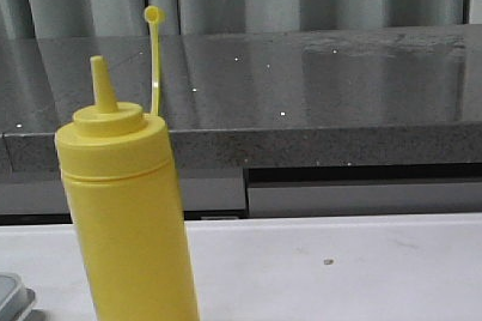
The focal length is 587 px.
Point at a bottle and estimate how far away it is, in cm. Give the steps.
Pixel: (133, 251)
Opposite edges: (68, 206), (180, 193)
Apparent size = √((180 − 68)² + (206 − 193)²) = 113 px
True size ≈ 6.2 cm
Depth = focal length × true size / apparent size = 587 × 6.2 / 113 = 32.2 cm
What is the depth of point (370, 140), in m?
0.55
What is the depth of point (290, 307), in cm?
45.7
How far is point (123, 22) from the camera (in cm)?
111.3
